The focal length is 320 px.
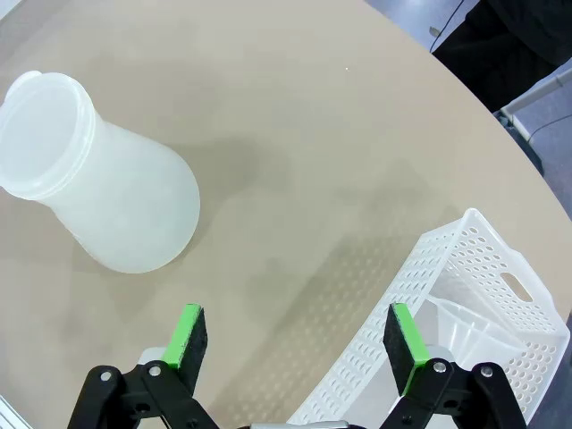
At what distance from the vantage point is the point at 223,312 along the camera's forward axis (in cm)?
25.0

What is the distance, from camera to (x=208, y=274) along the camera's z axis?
0.828ft

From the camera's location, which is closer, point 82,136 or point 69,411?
point 82,136

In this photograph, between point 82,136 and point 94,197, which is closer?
point 82,136

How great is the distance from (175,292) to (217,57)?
0.714 feet

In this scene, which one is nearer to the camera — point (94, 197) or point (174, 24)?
point (94, 197)

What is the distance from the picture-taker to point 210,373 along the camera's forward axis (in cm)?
24.1

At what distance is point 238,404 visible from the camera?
9.48 inches

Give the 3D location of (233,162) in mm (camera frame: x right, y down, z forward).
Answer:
(-46, -50, 268)

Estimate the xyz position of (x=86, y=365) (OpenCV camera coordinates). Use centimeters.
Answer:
(-17.3, 12.4, 22.1)

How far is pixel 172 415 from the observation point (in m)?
0.07

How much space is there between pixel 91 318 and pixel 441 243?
292 mm

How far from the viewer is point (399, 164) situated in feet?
0.97

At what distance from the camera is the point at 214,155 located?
266 millimetres

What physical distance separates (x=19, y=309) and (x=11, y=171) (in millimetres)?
218

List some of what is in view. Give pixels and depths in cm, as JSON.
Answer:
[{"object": "flask", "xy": [98, 197], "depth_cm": 12.1}]

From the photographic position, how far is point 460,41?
2.140 feet

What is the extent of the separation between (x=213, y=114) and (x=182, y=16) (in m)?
0.13
